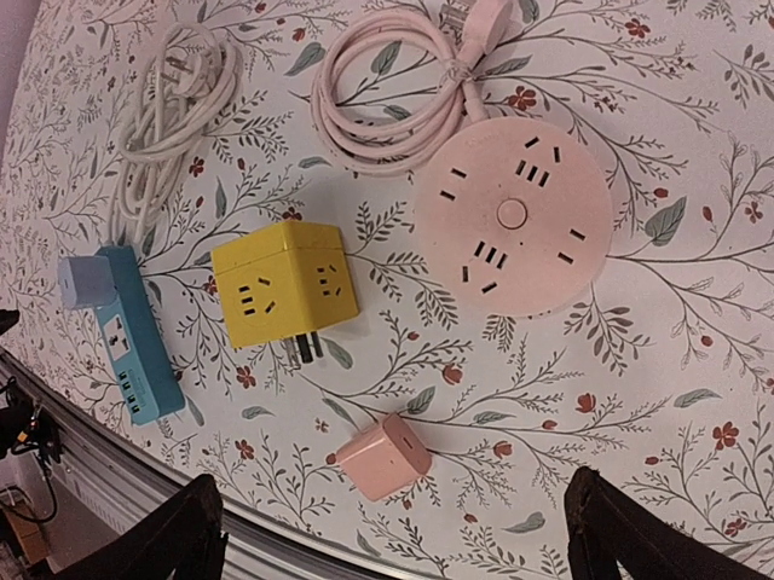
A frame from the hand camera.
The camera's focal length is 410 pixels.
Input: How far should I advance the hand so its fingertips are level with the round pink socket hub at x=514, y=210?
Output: about 12.5 cm
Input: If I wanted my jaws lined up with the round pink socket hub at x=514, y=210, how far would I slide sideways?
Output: 6.0 cm to the right
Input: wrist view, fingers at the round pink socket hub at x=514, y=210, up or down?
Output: up
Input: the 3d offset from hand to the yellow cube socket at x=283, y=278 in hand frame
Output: 5.3 cm to the left, 0.6 cm up, 12.4 cm forward
